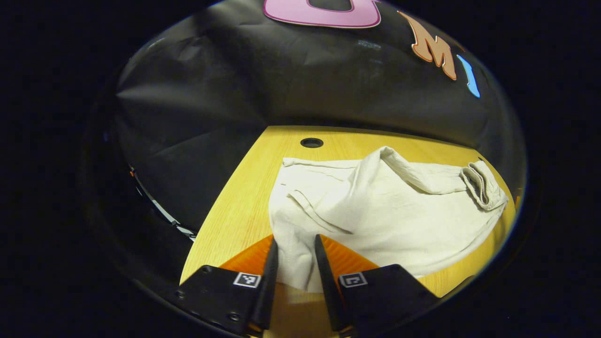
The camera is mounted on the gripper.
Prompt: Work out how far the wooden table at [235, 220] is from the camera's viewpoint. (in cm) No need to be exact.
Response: 16 centimetres

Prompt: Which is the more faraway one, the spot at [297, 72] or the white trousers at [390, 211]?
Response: The spot at [297, 72]

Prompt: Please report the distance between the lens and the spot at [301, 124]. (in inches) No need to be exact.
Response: 16 inches

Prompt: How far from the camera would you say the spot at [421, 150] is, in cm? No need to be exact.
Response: 33 centimetres

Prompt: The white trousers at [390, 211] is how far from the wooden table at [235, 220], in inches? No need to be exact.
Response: 7 inches

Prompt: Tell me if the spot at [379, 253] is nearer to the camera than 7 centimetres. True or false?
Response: False

